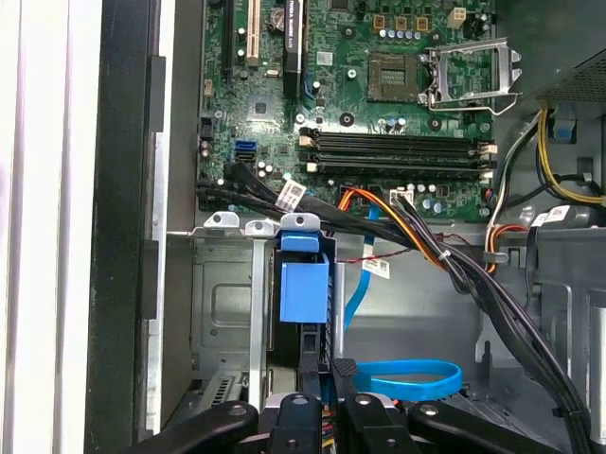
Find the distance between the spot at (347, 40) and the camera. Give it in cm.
31 cm
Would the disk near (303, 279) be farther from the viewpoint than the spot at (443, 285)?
no
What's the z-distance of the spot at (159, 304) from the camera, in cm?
15 cm
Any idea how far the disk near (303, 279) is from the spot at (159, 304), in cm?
6 cm
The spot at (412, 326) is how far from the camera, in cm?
33 cm
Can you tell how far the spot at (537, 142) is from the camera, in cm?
32 cm
